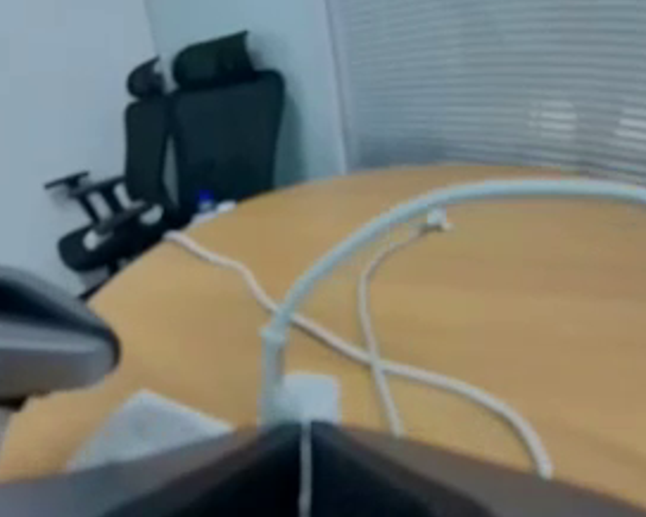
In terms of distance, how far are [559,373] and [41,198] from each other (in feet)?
6.409

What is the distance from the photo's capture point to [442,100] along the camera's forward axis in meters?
0.792

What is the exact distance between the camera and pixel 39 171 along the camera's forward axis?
1.372 metres

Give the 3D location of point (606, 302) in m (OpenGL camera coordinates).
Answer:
(0.290, -0.046, -0.314)

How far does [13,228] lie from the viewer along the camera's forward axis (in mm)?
1345

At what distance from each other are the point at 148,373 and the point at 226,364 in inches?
2.92

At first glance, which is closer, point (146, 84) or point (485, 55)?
point (485, 55)

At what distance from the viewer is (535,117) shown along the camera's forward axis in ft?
2.199

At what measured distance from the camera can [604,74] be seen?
1.766ft

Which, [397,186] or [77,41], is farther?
[77,41]

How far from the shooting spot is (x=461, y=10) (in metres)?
0.657

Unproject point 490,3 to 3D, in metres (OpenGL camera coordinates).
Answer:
(0.353, 0.525, -0.612)

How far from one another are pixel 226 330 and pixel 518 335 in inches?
10.74

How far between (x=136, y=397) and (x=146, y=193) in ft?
4.821

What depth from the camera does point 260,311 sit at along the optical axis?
367mm

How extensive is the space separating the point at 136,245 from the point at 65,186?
0.543 meters

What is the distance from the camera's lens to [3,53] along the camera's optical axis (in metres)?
1.103

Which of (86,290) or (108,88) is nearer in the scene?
(108,88)

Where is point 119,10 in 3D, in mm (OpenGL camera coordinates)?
(-992, 1231, -1391)

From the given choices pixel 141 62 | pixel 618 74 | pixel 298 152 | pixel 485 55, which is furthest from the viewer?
pixel 141 62

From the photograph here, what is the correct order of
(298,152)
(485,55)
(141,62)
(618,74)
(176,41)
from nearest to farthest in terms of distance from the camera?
(618,74) → (485,55) → (298,152) → (176,41) → (141,62)

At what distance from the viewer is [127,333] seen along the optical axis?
13.75 inches

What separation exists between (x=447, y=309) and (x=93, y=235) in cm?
138.9
